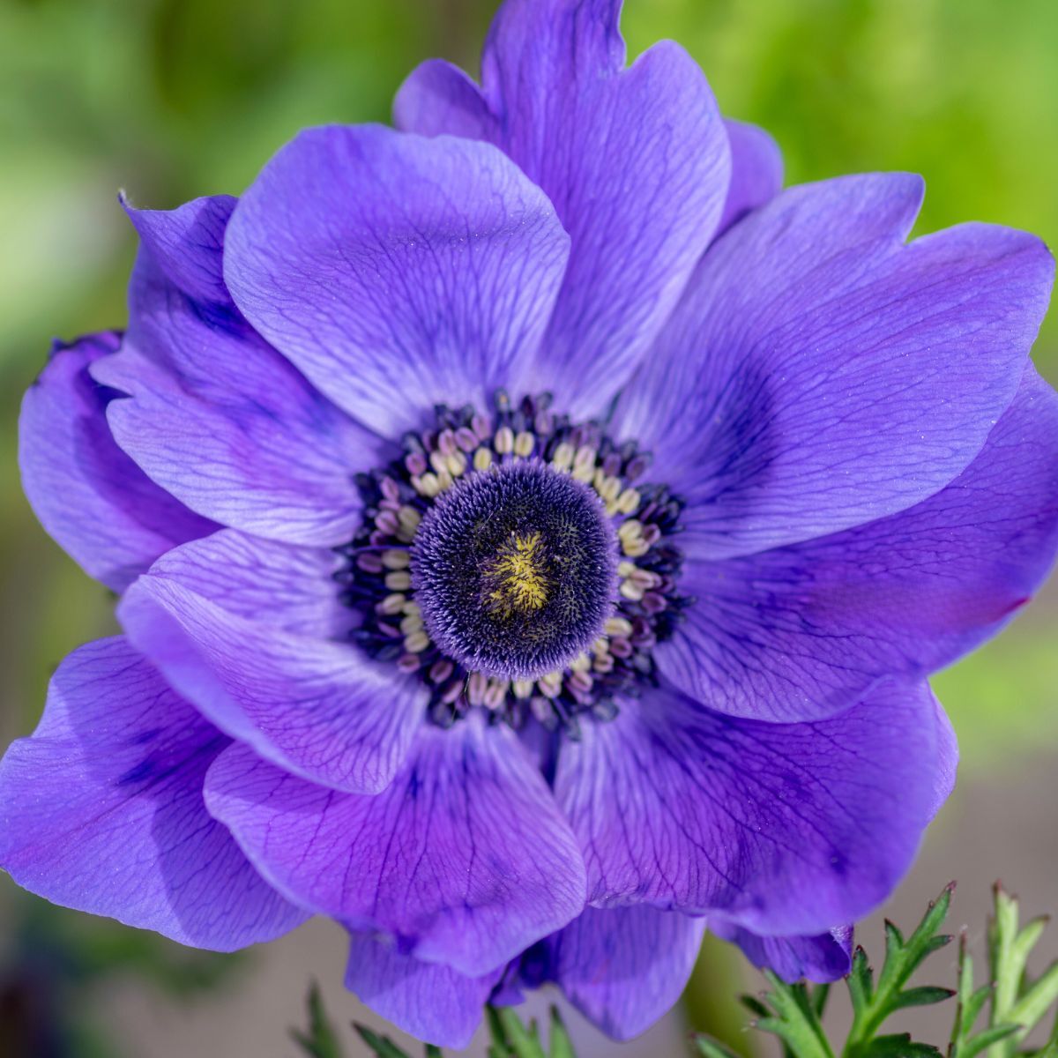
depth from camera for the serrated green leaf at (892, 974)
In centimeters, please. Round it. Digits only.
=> 13
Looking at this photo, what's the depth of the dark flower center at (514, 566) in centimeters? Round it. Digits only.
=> 13
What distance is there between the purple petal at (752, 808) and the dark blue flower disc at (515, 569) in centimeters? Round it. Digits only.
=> 2
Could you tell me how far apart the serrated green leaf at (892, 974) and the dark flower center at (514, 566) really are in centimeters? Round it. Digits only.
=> 4
